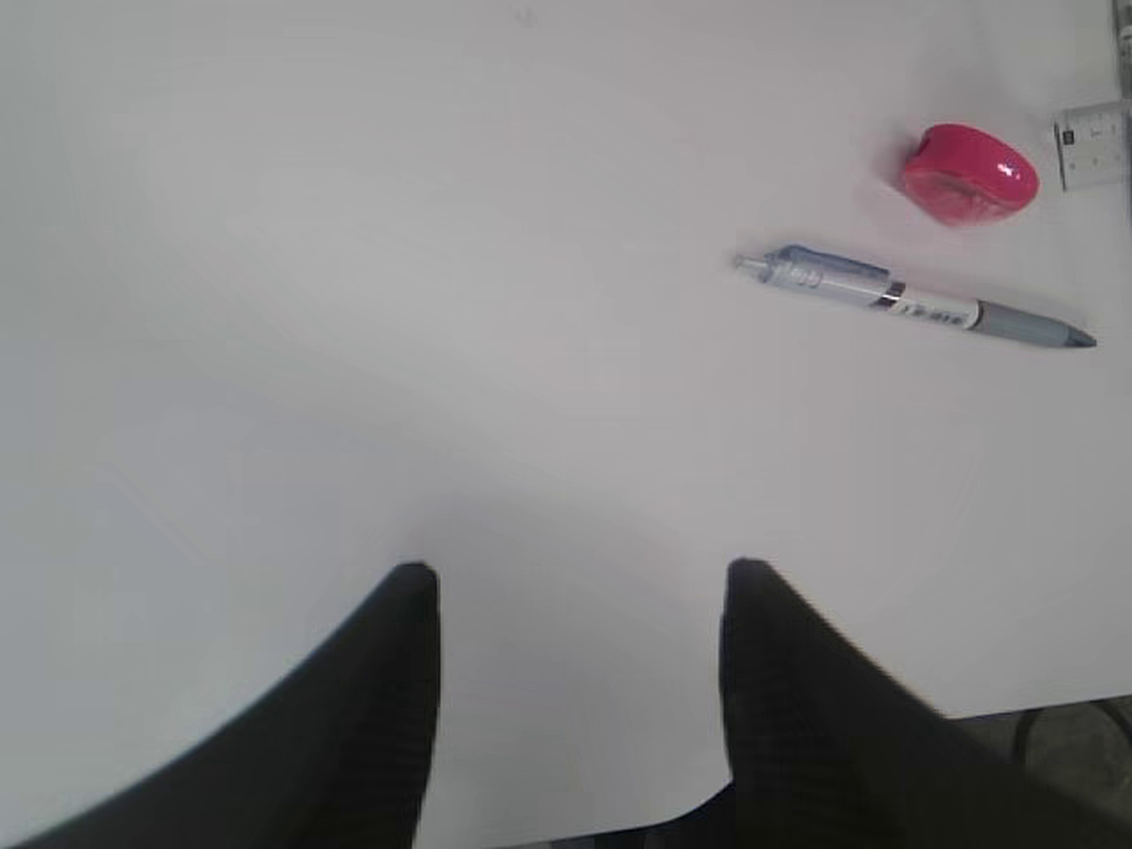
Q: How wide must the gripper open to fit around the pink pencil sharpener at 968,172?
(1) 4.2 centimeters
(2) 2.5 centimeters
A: (1)
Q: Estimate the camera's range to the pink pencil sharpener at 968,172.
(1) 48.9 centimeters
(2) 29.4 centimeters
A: (2)
